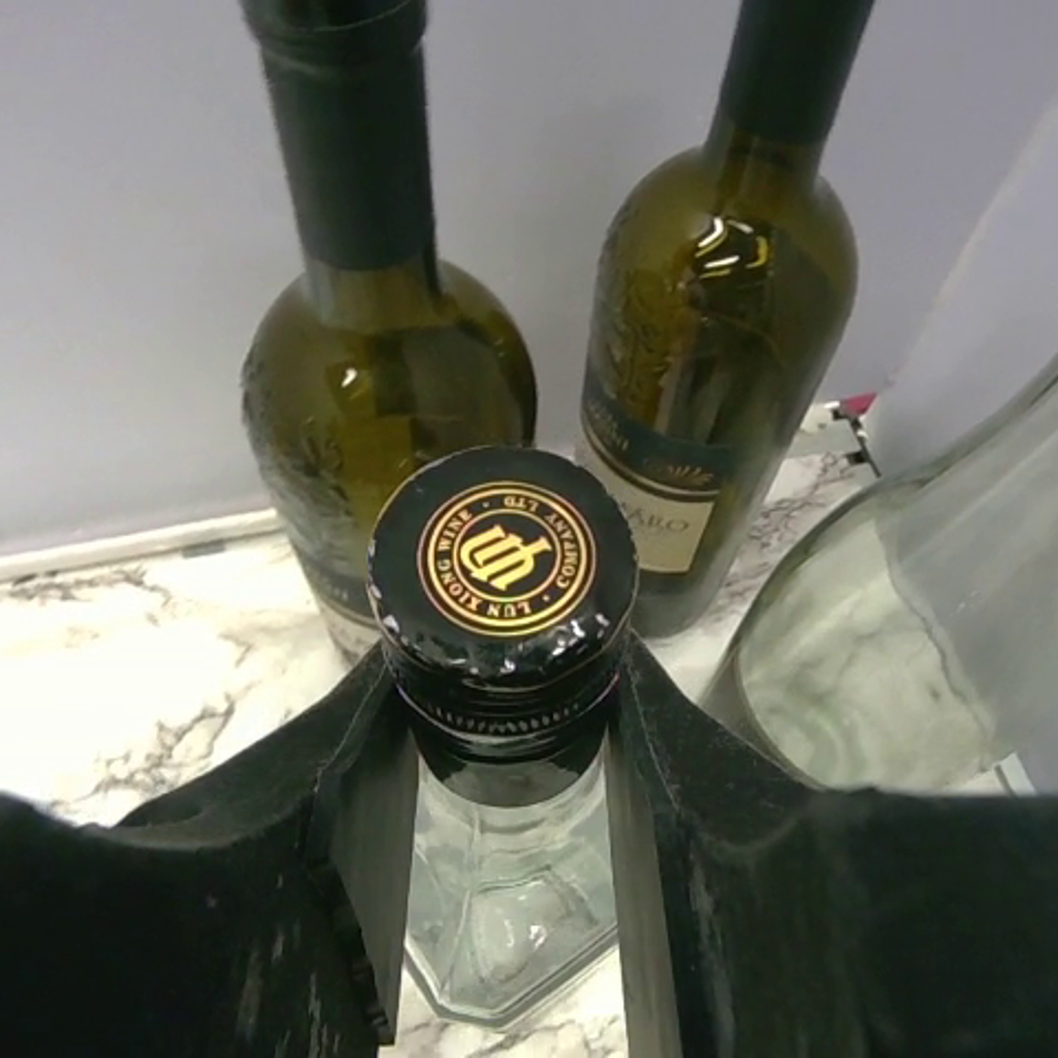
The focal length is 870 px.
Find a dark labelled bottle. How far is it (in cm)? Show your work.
Position in the image: (384, 364)
Opposite edges: (258, 329), (516, 329)
Size in the image = 516 − 258 = 258 px
Actual size ≈ 6.1 cm
Distance = focal length × actual size ÷ size in the image = 870 × 6.1 ÷ 258 = 20.6 cm
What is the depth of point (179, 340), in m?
0.32
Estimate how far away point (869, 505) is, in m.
0.22
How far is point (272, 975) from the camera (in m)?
0.07
